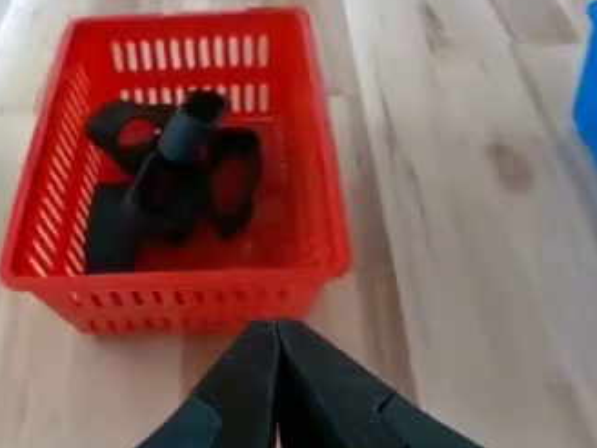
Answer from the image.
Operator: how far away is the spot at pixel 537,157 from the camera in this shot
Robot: Roughly 30.2 cm
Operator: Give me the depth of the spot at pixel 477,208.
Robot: Roughly 28.0 cm
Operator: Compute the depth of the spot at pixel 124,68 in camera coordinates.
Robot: Roughly 28.3 cm
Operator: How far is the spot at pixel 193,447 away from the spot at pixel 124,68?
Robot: Roughly 25.6 cm
